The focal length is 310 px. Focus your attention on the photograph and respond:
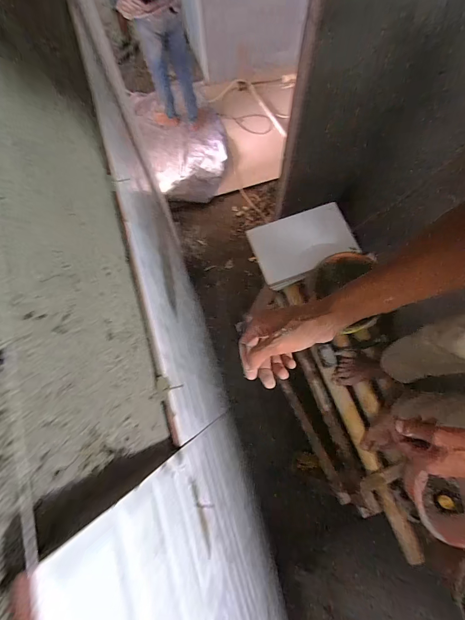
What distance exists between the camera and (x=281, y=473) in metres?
1.276

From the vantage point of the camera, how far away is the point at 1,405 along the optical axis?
0.119 meters

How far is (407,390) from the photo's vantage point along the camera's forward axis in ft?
3.306

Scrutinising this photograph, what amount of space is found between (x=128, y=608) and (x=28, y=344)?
0.423ft

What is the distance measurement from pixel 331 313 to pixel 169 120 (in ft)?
8.703

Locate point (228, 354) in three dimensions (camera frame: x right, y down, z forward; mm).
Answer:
(-25, 281, 1932)

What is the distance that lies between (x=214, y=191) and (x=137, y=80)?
0.980m

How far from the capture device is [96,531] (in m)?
0.130

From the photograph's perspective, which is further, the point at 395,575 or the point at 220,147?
the point at 220,147

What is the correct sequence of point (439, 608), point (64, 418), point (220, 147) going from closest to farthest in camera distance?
1. point (64, 418)
2. point (439, 608)
3. point (220, 147)

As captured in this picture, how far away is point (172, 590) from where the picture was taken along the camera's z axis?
0.189 metres

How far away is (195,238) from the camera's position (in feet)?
7.388

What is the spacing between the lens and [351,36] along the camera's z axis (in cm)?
90.3

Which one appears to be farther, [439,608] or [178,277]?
[178,277]

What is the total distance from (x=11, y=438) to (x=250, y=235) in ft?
3.940

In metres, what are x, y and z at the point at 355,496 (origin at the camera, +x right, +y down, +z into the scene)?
(0.453, 0.685, 1.124)

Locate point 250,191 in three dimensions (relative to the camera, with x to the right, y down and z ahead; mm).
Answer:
(142, -926, 2393)

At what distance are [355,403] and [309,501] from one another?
17.96 inches

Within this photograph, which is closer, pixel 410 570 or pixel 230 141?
pixel 410 570

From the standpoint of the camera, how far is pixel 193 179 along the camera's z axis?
2.249 meters

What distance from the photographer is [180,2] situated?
6.086ft

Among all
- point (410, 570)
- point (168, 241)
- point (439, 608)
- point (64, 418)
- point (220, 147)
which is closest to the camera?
point (64, 418)

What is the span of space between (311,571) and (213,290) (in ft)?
5.204
